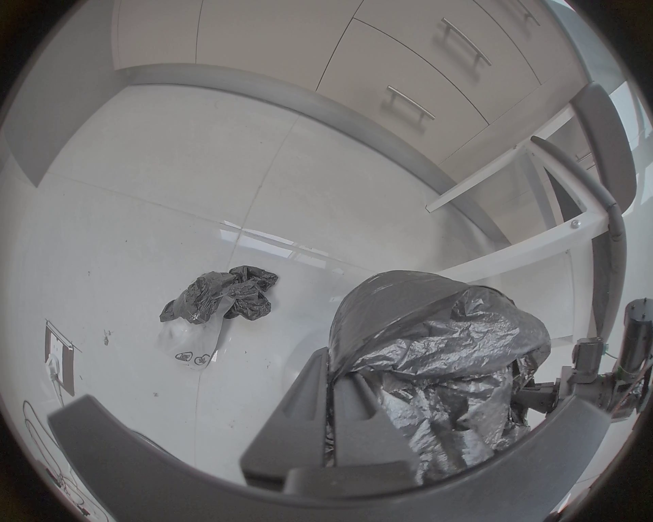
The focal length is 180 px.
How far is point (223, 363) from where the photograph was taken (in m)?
0.230

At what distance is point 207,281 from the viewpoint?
191 millimetres

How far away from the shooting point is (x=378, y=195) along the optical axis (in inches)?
19.03

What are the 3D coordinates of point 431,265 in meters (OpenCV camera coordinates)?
(0.327, 0.018, 0.494)

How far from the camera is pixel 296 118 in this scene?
45.7cm

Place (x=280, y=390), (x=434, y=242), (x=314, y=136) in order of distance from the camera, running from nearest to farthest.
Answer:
(x=280, y=390) < (x=314, y=136) < (x=434, y=242)

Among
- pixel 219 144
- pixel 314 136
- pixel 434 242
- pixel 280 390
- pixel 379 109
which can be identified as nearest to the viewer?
pixel 280 390

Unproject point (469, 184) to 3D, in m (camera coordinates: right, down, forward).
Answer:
(0.435, -0.232, 0.417)

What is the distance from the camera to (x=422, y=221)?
0.543m

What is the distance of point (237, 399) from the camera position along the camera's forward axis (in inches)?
8.59

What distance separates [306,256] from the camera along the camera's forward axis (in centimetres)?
34.1

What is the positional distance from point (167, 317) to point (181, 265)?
0.113 m

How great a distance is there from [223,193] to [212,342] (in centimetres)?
27.3

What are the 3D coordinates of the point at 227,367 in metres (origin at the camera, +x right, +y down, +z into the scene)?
(-0.157, 0.170, 0.230)

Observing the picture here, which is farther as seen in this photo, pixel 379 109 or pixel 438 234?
pixel 438 234

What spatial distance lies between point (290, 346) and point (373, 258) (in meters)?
0.264

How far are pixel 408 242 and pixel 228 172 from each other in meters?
0.494

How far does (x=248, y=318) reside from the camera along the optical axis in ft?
0.781

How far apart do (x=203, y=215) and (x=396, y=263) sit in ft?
1.458

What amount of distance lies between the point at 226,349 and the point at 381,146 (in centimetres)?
72.0

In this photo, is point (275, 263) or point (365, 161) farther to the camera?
point (365, 161)

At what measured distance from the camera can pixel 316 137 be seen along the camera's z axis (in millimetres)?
462
